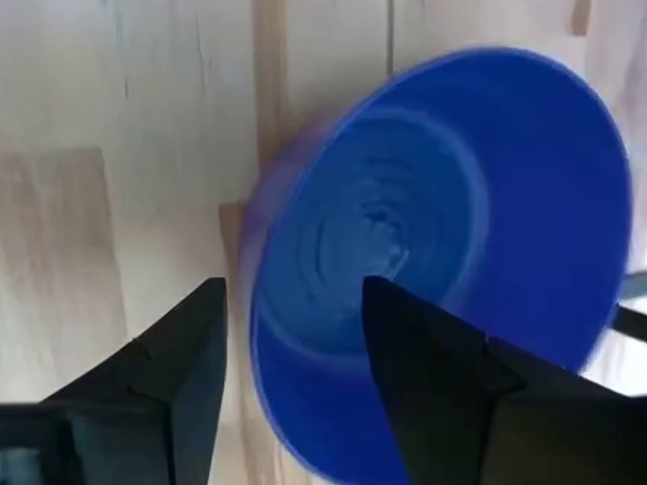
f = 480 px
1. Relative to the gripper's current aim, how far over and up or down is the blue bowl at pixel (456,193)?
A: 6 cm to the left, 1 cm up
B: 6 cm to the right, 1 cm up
B
